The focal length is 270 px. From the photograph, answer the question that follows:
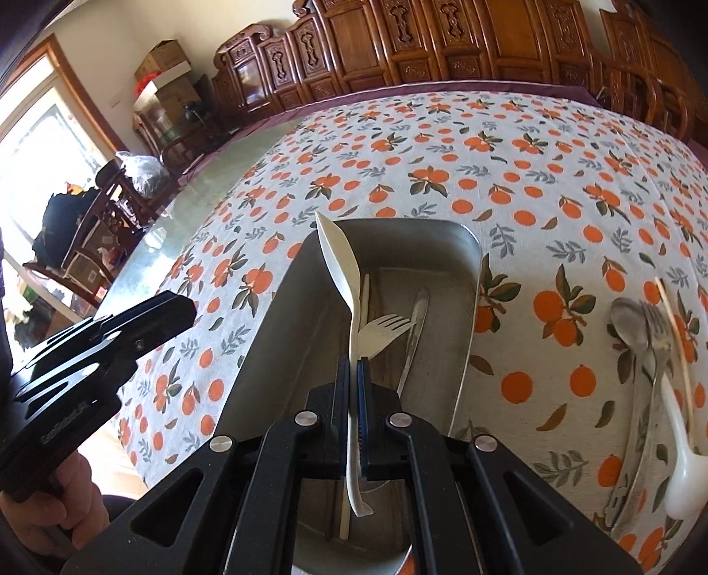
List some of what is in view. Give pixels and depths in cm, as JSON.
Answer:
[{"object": "tray", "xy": [469, 283], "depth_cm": 18.2}, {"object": "table", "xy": [553, 146], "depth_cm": 24.2}, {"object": "spoon", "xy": [339, 261], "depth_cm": 13.9}]

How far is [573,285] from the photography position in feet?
0.509

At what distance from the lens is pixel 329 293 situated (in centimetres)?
22.3

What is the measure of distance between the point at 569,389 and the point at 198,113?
193.7 centimetres

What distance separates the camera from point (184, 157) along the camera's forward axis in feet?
4.191

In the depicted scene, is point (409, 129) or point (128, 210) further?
point (128, 210)

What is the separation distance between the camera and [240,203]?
40.8 cm

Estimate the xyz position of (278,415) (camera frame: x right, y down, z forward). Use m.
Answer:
(-0.053, 0.084, 0.178)

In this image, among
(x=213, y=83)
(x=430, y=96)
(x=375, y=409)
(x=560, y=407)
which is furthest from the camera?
(x=213, y=83)

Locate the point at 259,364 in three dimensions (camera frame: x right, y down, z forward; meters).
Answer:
(-0.058, 0.042, 0.162)

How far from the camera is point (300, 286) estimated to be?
0.192 m

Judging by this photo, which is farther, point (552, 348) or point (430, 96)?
point (430, 96)

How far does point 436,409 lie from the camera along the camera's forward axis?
0.494ft

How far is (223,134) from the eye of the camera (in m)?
1.410

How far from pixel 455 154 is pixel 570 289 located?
0.719 ft

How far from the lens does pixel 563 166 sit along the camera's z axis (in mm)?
219

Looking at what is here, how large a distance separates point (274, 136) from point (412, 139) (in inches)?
16.59

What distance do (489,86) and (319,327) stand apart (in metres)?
1.046
